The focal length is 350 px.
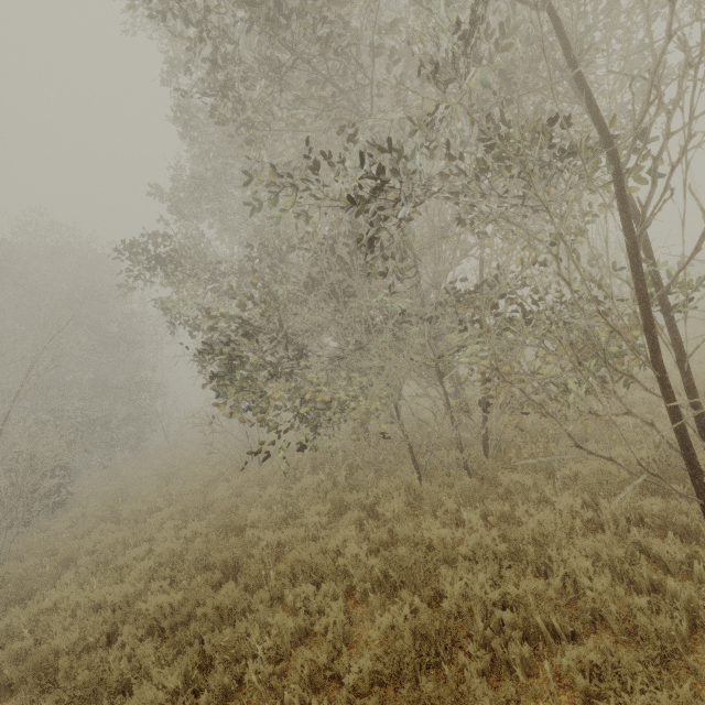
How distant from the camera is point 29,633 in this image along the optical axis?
6137 mm

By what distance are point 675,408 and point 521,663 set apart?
3070mm

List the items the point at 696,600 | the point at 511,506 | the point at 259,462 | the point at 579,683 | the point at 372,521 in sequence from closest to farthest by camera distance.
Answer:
the point at 579,683 → the point at 696,600 → the point at 511,506 → the point at 372,521 → the point at 259,462

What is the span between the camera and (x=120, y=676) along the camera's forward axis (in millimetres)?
4547

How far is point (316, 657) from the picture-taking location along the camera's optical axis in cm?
398

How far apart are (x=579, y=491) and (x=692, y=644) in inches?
97.4

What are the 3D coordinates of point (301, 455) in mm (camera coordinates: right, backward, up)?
(-1707, -11750, -3433)

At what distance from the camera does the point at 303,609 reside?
4.89m

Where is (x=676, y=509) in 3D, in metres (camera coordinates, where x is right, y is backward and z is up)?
(4.19, -4.55, -2.03)

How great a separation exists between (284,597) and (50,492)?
47.9ft

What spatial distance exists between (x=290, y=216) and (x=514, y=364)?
429cm

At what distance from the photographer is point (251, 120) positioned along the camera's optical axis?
6.55 m

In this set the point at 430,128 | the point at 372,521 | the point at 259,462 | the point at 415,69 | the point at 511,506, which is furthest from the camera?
the point at 259,462

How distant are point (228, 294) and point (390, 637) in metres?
9.80

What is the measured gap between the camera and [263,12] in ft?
15.4

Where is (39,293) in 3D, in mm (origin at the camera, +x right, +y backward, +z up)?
(-18629, -20953, 3503)

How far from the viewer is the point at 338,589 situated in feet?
16.7

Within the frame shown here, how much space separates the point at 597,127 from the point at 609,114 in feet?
4.12

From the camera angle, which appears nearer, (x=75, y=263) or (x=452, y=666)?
(x=452, y=666)

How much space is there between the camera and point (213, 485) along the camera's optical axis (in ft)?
40.8

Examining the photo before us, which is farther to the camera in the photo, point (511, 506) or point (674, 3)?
point (511, 506)

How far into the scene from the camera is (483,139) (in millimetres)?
4832
